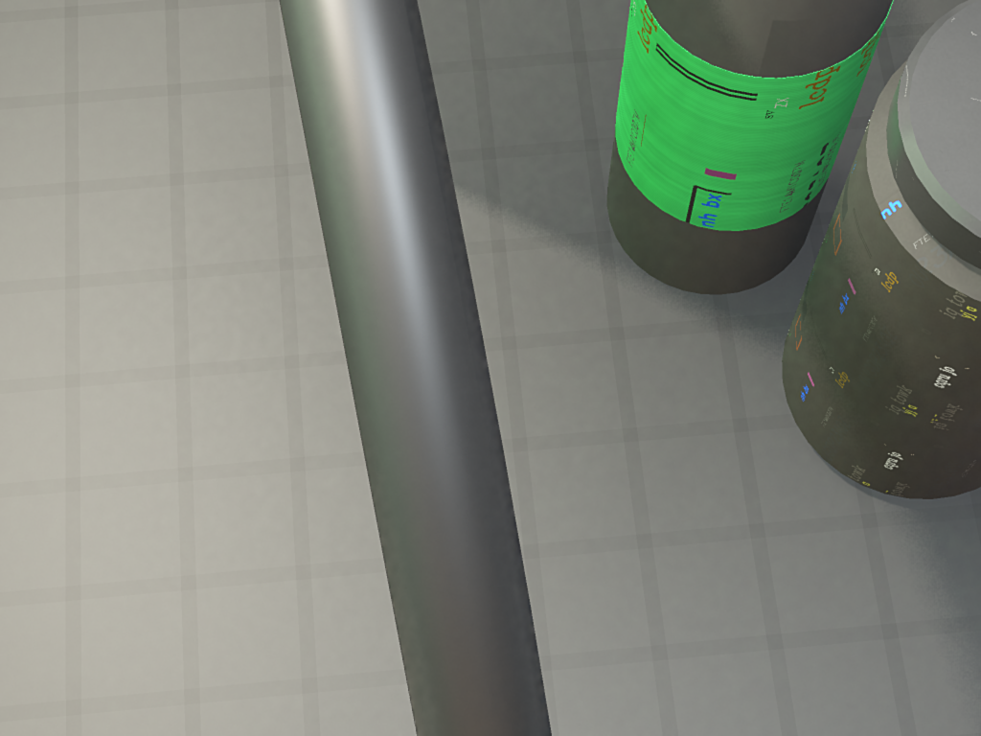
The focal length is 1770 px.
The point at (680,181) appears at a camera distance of 451 millimeters.
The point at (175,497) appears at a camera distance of 480 millimeters.
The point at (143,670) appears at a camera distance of 462 millimeters.
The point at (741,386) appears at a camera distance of 493 millimeters.
